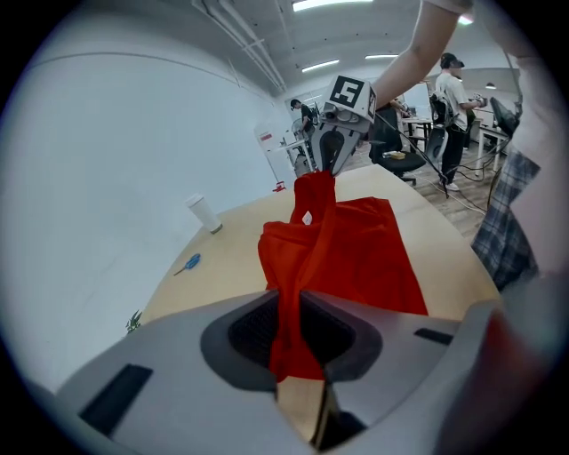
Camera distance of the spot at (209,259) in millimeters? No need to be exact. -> About 435 mm
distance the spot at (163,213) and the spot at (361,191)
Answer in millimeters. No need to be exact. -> About 880 mm
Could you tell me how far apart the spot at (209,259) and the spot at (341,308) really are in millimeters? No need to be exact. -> About 484 mm
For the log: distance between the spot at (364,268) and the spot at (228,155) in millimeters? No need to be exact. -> About 1387 mm
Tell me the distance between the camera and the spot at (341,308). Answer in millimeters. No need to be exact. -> About 68 mm
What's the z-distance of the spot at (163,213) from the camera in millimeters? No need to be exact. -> About 536 mm
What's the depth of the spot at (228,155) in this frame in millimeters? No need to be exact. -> About 1140 mm
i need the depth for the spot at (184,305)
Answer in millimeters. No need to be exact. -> About 303 mm
